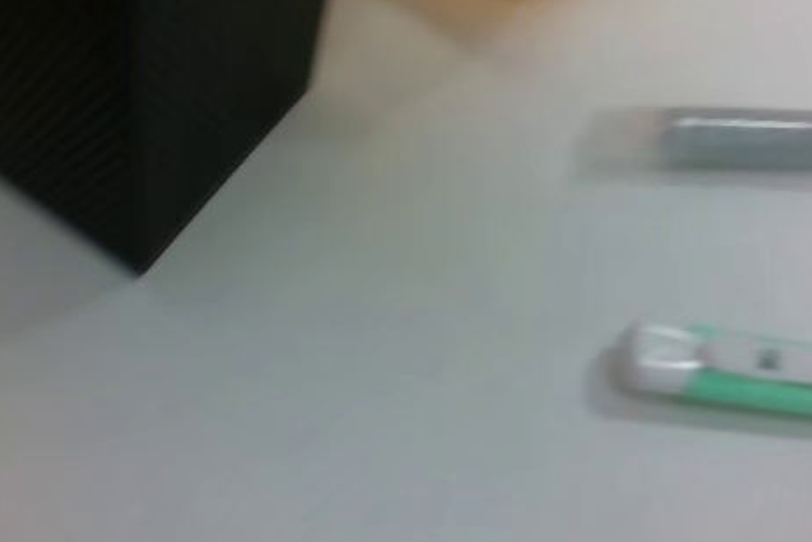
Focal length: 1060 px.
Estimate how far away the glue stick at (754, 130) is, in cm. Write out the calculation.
True span ≈ 1.6 cm
Opposite edges: (753, 166), (755, 110)
Apparent span = √((755 − 753)² + (166 − 110)²) = 56 px
Distance = focal length × true span / apparent span = 1060 × 1.6 / 56 = 30.3 cm
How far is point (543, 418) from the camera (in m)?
0.246
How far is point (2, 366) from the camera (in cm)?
24.1
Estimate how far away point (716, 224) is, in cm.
27.6
